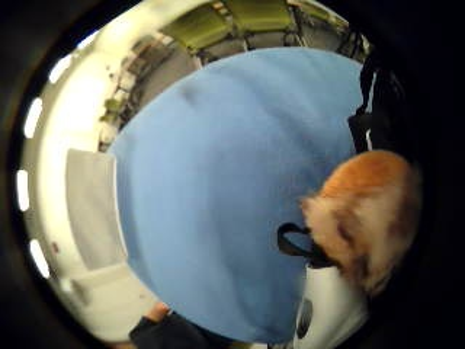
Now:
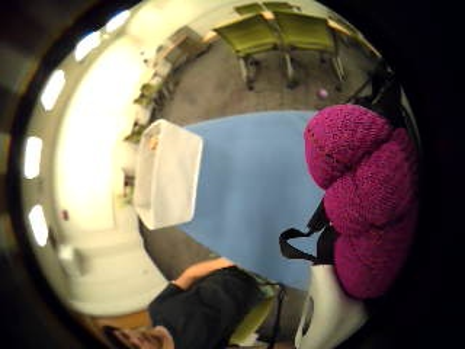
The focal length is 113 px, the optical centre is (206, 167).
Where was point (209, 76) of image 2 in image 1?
[170, 82]
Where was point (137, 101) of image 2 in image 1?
[103, 118]
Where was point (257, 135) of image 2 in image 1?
[159, 141]
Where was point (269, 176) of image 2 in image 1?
[178, 216]
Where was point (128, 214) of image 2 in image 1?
hidden
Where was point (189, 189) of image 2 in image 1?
[112, 226]
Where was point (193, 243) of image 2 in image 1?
hidden
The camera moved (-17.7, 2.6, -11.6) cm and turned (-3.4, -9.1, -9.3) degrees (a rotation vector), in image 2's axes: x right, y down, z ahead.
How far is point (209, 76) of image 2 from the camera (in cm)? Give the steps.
Match in image 1: (170, 82)
Lens distortion: too large to triangulate
Estimated depth ≈ 167.3 cm
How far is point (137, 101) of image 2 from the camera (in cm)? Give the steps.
Match in image 1: (103, 118)
Lens distortion: too large to triangulate
Estimated depth ≈ 240.9 cm
